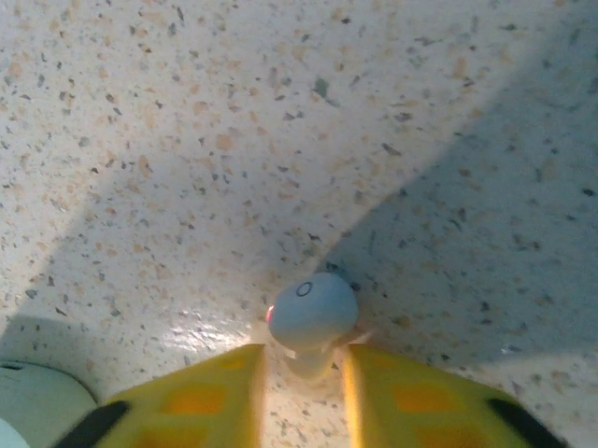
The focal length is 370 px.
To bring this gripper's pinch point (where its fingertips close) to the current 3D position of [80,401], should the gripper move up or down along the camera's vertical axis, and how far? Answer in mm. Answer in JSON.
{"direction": "down", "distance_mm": 20}

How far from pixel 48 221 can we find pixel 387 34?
107 millimetres

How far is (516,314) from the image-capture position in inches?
3.20

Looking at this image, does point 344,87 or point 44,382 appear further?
point 44,382

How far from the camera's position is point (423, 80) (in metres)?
0.08

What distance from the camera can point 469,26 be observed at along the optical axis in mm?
73

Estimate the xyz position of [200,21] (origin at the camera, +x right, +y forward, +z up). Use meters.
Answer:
(-0.024, 0.086, 0.049)

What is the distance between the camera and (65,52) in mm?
97

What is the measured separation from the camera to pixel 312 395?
0.321 feet

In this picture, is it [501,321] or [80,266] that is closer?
[501,321]

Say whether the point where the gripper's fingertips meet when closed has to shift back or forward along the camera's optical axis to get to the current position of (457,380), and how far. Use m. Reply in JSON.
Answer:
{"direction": "back", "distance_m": 0.023}

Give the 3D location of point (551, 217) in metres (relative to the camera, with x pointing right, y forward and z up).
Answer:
(0.053, 0.076, 0.002)

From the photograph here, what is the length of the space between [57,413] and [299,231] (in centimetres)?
9.0

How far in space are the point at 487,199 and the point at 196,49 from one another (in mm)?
76

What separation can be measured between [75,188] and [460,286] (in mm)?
106

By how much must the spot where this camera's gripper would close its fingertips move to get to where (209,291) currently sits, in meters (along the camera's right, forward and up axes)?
(-0.026, 0.007, 0.017)

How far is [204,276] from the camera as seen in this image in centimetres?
9.9

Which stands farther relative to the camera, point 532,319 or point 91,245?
point 91,245

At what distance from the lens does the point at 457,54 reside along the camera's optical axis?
75 mm

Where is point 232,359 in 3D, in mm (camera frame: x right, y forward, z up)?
(-15, 81, -29)

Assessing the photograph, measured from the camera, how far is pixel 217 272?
0.321 ft

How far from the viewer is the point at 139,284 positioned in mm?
105

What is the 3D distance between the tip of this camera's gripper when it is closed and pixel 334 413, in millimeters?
18

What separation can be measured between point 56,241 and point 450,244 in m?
0.11
